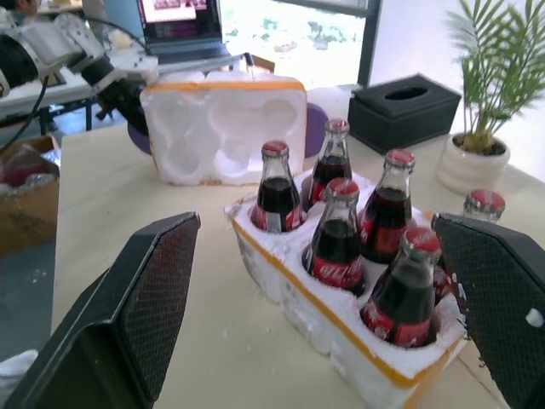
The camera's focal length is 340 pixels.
1. What's the z-distance of pixel (414, 348) from the camera, in cm? Tell me briefly.
24.7cm, roughly.
2. What's the z-distance of pixel (516, 286) from the camera, in cm? Tell me briefly.
6.6cm, roughly.
3. What's the z-distance of pixel (531, 42) from the camera, in cm? Tell me briefly.
45.9cm, roughly.
4. What's the z-distance of pixel (492, 229) from the camera, in cm? Tell me briefly.
7.9cm, roughly.
5. What's the z-distance of pixel (134, 299) from the camera, in cm? Tell me briefly.
6.1cm, roughly.
6. What's the z-distance of pixel (466, 227) from the camera, in cm? Tell me briefly.
8.6cm, roughly.
7. Pixel (336, 394) is how far from the camera, in cm? Tell me briefly.
I'd estimate 30.2cm.
